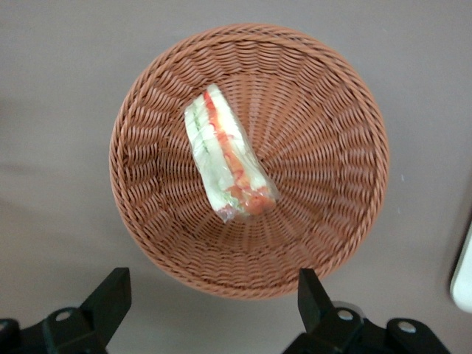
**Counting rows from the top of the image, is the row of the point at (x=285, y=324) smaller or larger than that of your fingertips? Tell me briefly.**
The row number is larger for the point at (x=285, y=324).

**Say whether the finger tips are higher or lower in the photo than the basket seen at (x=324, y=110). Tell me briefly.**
The finger tips are lower in the photo.

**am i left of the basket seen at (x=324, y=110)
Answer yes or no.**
yes

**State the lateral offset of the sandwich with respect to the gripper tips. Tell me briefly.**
Roughly 0.2 centimetres to the right.

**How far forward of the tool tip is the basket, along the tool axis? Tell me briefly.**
Something like 18.0 centimetres.

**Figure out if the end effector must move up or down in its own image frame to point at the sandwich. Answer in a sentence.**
It has to go up to point at the sandwich.

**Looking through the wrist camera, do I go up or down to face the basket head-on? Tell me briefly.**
Up from the camera's view.

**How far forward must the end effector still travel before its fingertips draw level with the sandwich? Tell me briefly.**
Estimated 9.2 centimetres.

